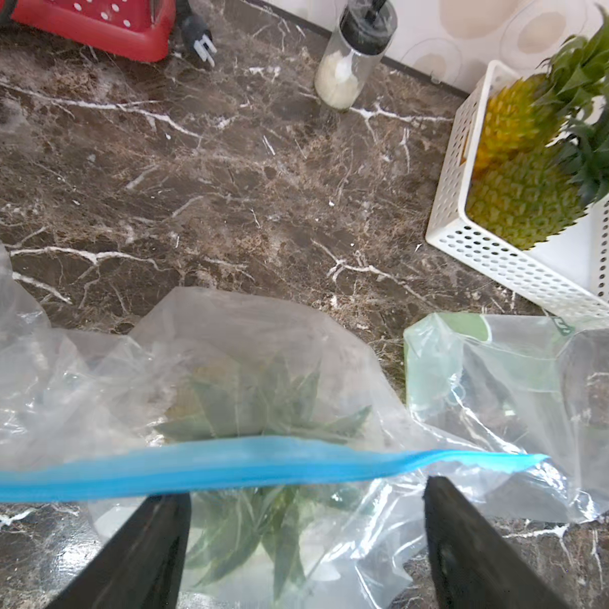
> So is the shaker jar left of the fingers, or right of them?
right
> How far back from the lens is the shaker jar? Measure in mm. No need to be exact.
375 millimeters
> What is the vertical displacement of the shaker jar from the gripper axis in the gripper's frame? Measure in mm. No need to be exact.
167 millimeters up
